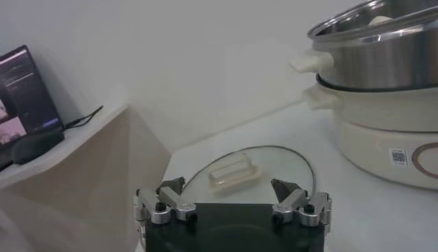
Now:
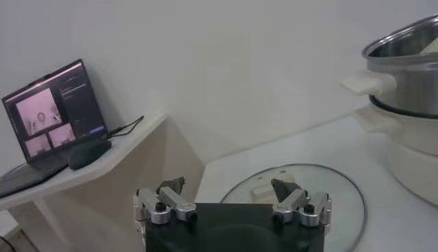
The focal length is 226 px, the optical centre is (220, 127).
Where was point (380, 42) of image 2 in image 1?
[325, 24]
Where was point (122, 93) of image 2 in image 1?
[77, 82]
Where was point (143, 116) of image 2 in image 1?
[102, 106]
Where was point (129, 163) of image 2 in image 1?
[91, 156]
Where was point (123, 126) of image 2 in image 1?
[81, 118]
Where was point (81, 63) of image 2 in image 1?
[25, 50]
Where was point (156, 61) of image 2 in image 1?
[112, 48]
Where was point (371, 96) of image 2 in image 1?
[317, 76]
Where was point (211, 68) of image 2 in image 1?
[171, 55]
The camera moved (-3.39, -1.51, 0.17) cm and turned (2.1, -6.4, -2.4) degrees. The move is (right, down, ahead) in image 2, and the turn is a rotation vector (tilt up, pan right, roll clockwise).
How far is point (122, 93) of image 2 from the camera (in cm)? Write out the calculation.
Same point in image 1: (77, 82)
Lens distortion: small
Without the rotation = (77, 82) rotated by (-2.1, 6.4, 2.4) degrees = (113, 88)
Parallax in x = 113 - 122 = -9 px, too small to triangulate
Depth by eye ≈ 71.2 cm
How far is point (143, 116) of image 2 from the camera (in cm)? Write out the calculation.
Same point in image 1: (102, 106)
Lens distortion: small
Without the rotation = (102, 106) rotated by (-2.1, 6.4, 2.4) degrees = (134, 111)
Parallax in x = 134 - 143 = -9 px, too small to triangulate
Depth by eye ≈ 72.7 cm
